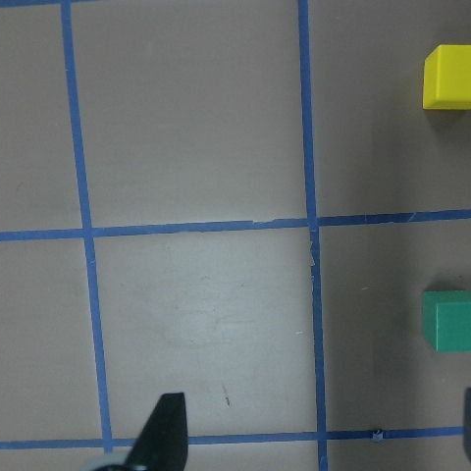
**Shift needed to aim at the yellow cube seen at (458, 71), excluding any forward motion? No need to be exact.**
right by 0.14 m; up by 0.18 m

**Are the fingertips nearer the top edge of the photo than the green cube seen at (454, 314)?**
no

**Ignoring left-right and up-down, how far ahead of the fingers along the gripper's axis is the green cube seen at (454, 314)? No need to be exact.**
0.28 m

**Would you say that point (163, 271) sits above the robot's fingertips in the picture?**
yes

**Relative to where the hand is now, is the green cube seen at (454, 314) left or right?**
right

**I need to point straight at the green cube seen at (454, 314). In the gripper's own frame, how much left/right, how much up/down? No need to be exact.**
right by 0.15 m; down by 0.05 m

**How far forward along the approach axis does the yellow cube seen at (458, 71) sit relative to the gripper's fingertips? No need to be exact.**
0.27 m

